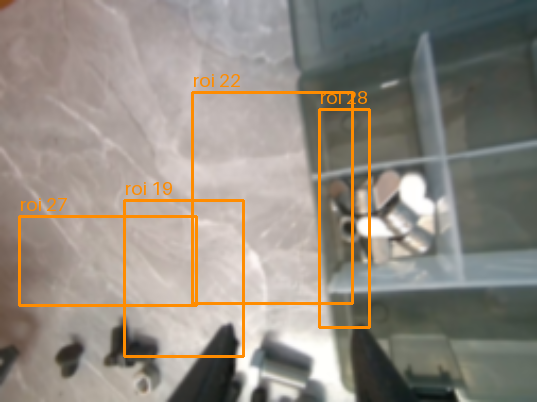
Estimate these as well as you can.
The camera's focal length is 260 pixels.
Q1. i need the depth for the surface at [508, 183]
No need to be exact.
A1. 6 inches

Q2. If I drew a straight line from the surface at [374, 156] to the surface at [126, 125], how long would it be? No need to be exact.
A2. 10 inches

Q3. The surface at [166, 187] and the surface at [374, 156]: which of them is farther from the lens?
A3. the surface at [166, 187]

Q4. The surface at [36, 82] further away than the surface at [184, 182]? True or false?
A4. true

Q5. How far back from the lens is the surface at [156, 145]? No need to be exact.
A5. 11 inches

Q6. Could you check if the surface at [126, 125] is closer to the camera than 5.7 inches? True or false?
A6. false

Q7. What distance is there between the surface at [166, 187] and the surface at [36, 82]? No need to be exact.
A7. 10 inches

